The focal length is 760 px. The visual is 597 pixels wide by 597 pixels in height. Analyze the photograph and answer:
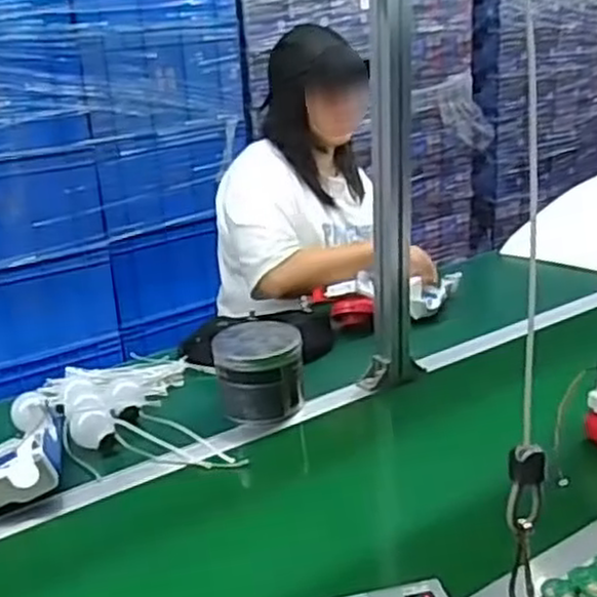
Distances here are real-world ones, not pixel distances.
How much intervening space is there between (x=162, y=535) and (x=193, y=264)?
1541 millimetres

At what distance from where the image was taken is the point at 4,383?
201.6 cm

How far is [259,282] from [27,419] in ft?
1.732

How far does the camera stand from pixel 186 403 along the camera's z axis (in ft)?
3.892

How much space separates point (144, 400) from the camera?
1102 mm

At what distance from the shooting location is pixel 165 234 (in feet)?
7.570

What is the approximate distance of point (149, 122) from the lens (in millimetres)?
2191

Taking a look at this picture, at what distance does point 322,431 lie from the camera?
3.826ft

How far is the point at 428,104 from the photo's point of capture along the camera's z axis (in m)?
2.740

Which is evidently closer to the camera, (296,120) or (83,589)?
(83,589)

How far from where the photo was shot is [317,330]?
4.450 feet

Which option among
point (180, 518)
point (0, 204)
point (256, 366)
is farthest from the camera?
point (0, 204)

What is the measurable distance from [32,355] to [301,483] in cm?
119.3

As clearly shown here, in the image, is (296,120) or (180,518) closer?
(180,518)

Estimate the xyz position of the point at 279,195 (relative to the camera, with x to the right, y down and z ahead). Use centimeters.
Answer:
(-4.1, -19.4, 149.7)

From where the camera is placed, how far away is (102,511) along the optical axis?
88.9 cm

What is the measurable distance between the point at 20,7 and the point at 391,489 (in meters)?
1.474

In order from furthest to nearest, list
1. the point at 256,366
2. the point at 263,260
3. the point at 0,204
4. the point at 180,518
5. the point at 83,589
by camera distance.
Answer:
the point at 0,204 > the point at 263,260 > the point at 256,366 > the point at 180,518 > the point at 83,589

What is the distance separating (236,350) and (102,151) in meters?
1.231

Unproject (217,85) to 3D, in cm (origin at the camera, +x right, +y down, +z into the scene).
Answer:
(-23.8, -60.3, 224.5)

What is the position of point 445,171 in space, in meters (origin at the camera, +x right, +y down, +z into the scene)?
(0.526, -0.448, 2.842)

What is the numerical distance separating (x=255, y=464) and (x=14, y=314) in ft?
3.841
